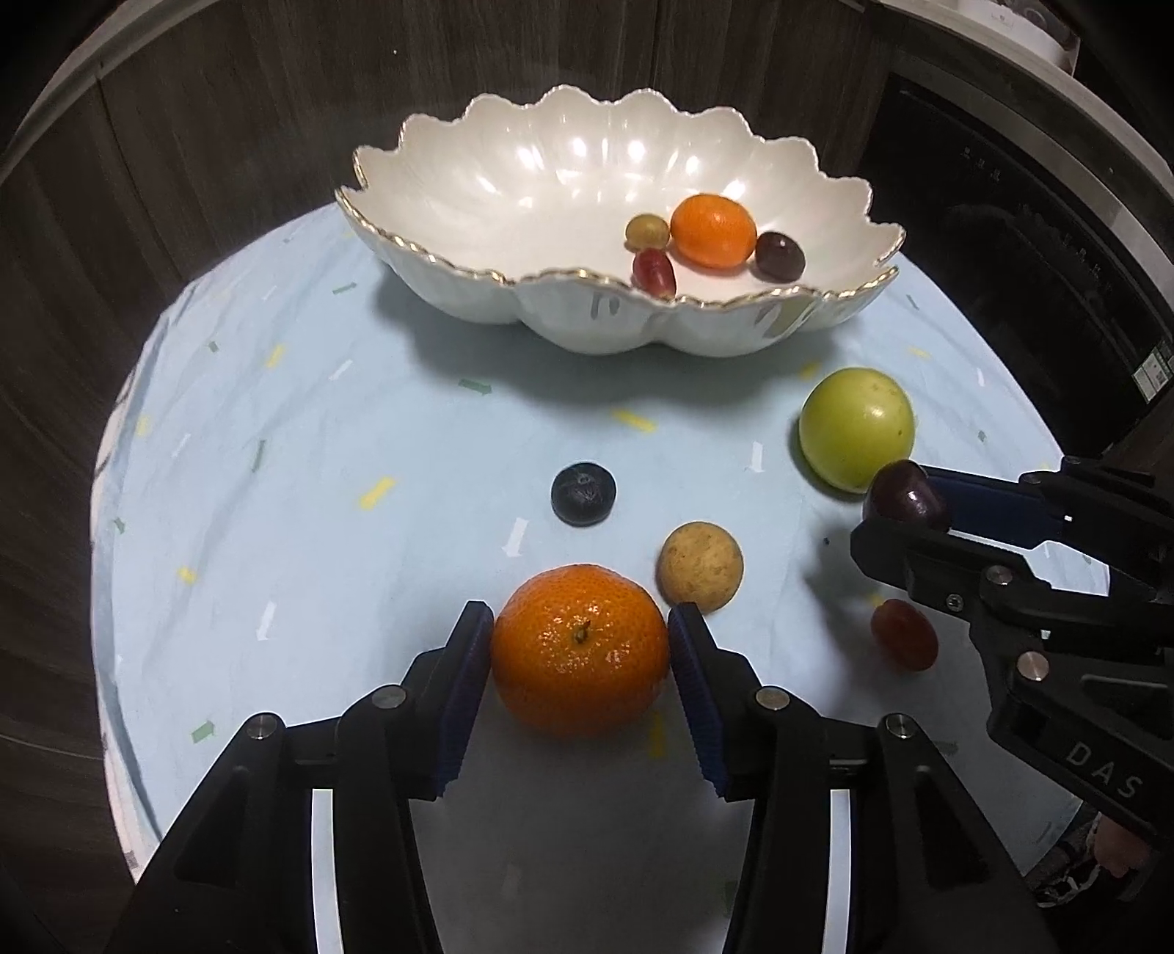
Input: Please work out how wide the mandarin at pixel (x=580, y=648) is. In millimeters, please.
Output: About 44 millimeters across.
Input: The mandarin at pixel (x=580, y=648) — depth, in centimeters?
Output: It's 9.8 centimeters away.
